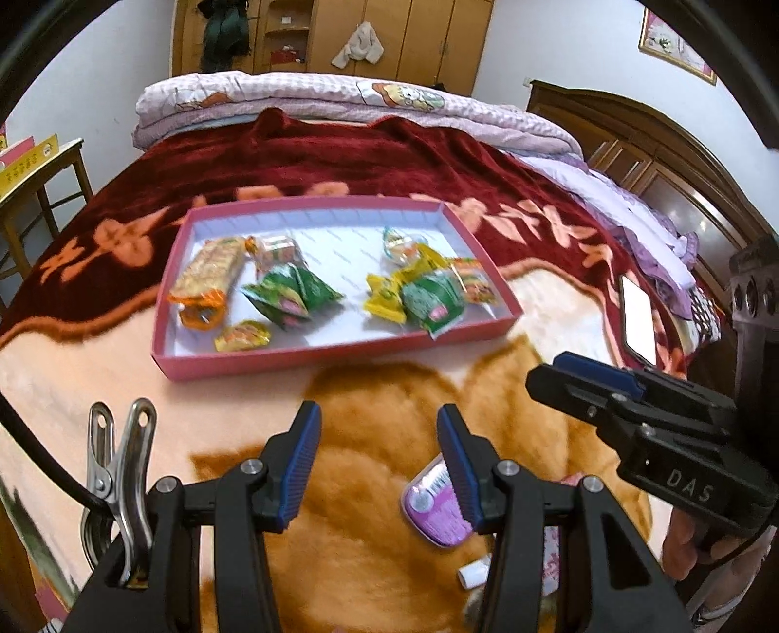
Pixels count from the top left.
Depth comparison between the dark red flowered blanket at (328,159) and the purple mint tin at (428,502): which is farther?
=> the dark red flowered blanket
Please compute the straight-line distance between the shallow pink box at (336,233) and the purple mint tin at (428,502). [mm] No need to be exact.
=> roughly 254 millimetres
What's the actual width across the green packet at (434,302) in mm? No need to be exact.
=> roughly 37 millimetres
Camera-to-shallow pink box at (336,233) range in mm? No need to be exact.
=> roughly 292 millimetres
